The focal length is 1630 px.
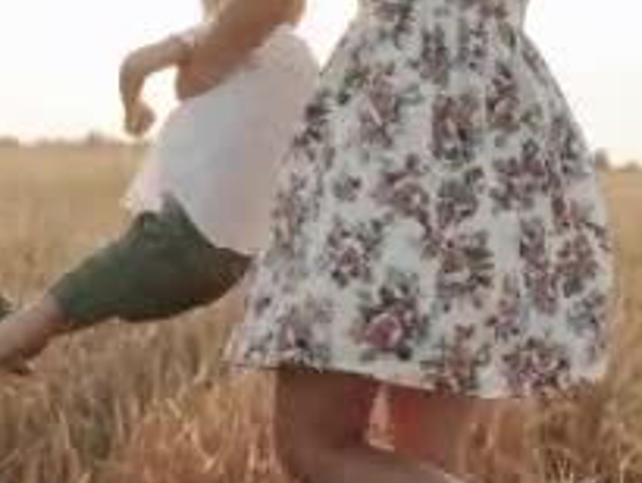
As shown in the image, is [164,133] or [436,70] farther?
[164,133]

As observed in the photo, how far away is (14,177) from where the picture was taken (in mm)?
19877

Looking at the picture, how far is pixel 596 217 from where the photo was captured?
2.83 meters

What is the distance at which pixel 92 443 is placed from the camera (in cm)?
411

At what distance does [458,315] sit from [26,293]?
4921 millimetres

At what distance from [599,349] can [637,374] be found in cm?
247

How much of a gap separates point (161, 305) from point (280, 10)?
887 mm

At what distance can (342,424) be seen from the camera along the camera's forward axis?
274cm

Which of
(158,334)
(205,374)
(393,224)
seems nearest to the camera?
(393,224)

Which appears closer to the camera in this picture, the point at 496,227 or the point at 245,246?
the point at 496,227

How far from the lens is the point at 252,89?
315 centimetres

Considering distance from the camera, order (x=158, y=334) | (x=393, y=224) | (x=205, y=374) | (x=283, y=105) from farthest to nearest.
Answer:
(x=158, y=334), (x=205, y=374), (x=283, y=105), (x=393, y=224)

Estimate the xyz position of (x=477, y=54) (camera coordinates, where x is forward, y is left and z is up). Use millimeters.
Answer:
(2655, -255, 304)

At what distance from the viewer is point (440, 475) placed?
108 inches

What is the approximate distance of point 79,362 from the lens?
193 inches

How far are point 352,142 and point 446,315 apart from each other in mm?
311

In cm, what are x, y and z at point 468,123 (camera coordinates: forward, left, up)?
(263, -24, 19)

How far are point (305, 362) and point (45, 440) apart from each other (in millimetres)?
1331

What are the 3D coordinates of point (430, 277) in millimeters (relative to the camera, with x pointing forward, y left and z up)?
(2578, -172, -56)

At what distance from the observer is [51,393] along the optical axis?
14.9 feet

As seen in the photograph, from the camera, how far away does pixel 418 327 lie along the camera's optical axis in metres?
2.58

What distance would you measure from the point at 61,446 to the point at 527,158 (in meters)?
1.47

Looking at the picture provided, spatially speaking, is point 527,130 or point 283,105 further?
point 283,105
